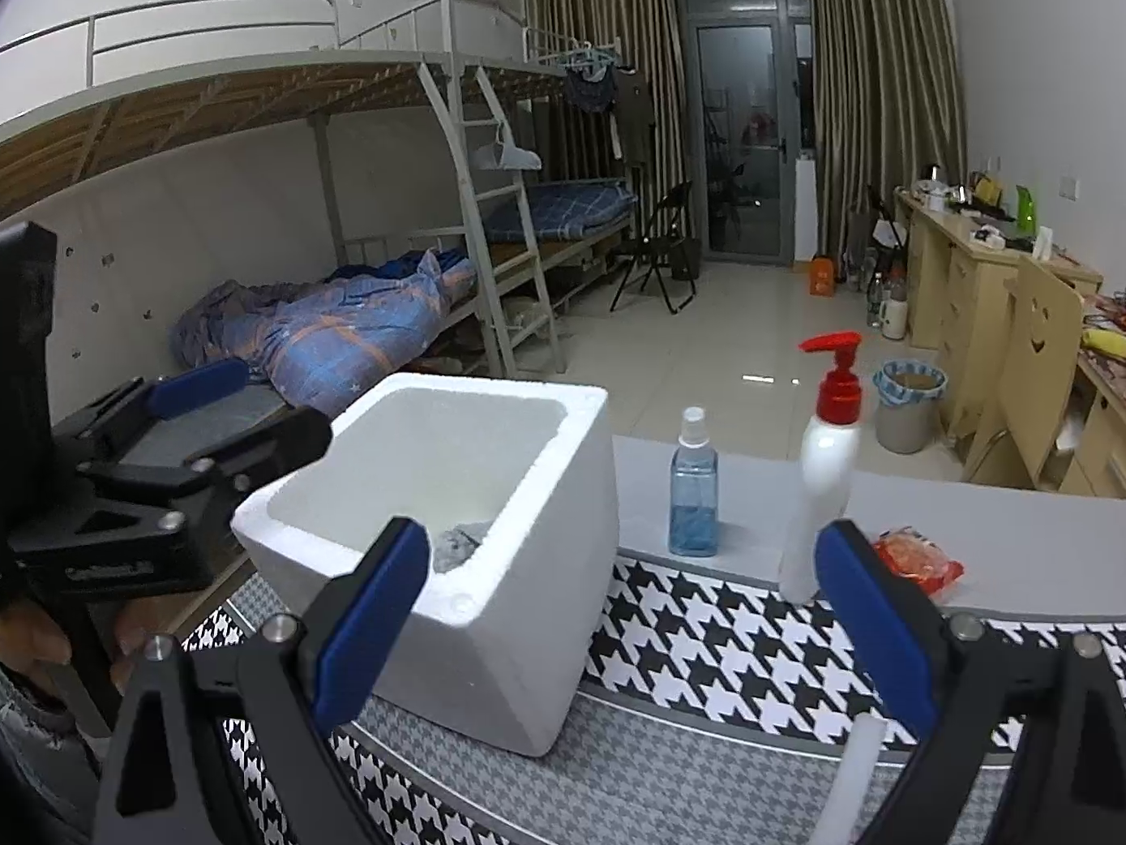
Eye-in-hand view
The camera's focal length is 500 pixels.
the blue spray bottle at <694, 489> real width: 3.6 cm
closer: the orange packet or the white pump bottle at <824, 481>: the white pump bottle
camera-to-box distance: 21.1 cm
